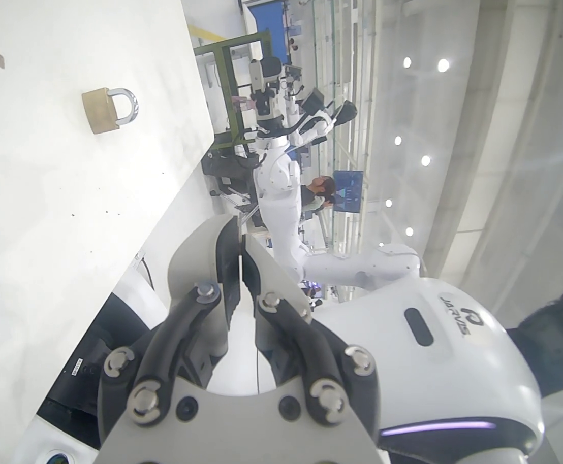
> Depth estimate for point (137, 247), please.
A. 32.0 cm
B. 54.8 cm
A
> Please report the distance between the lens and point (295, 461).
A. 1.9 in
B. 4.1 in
A
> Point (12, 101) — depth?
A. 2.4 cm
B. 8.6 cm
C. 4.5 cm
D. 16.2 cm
D
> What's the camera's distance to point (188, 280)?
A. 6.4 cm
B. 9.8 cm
B
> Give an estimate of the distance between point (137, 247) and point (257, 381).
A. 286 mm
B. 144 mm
A
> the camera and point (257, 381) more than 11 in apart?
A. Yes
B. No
A
